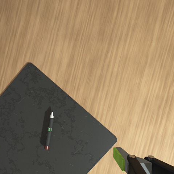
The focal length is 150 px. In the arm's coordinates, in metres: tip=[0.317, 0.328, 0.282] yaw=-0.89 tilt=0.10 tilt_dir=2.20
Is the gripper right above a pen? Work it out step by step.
Pen: pixel (49, 131)
Going straight down, the gripper lands at: (71, 109)
Error right in the image ~ -0.053 m
Error up in the image ~ -0.052 m
Image right, in the arm's axes = (cos(yaw), sin(yaw)) = (cos(-0.89), sin(-0.89)) = (0.629, -0.777)
Image up, in the arm's axes = (-sin(yaw), cos(yaw)) = (0.777, 0.629)
Move = error right * image right + error up * image up = -0.053 * (0.629, -0.777) + (-0.052) * (0.777, 0.629) = (-0.074, 0.008) m
Target = tip + move = (0.317, 0.328) + (-0.074, 0.008) = (0.243, 0.336) m
Length of the move = sqrt((-0.074)**2 + 0.008**2) = 0.074 m
Lined up (within 0.02 m)? 0.074 >= 0.02, so no
